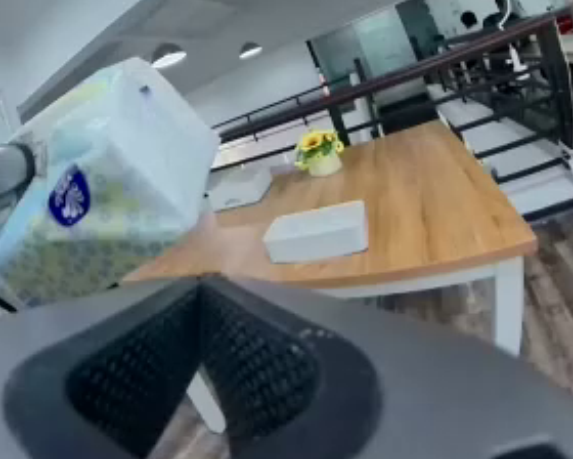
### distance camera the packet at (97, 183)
~117 mm

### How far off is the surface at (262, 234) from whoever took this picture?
~887 mm

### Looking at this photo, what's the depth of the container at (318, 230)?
~678 mm

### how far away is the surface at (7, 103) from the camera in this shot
~2352 mm

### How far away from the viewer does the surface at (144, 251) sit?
~138 mm

